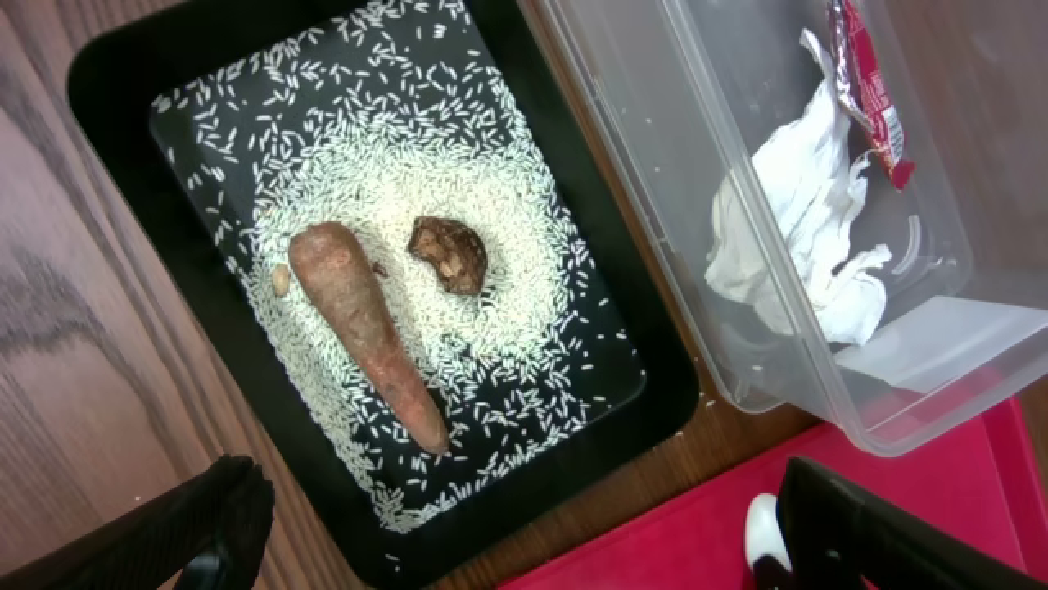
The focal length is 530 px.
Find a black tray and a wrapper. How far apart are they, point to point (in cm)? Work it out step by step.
Black tray: pixel (133, 99), depth ≈ 23.6 cm
Wrapper: pixel (867, 90), depth ≈ 28.3 cm
Difference in the image plane ≈ 36.0 cm
Depth difference = 28.3 - 23.6 = 4.7 cm
Distance = sqrt(difference in the image plane^2 + depth difference^2) = sqrt(36.0^2 + 4.7^2) = 36.3 cm
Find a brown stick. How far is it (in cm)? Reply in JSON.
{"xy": [369, 320], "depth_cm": 24.2}
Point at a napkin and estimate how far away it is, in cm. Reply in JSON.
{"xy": [804, 213], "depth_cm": 29.3}
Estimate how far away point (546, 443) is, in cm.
29.1
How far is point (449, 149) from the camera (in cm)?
27.3
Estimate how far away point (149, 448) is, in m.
0.254
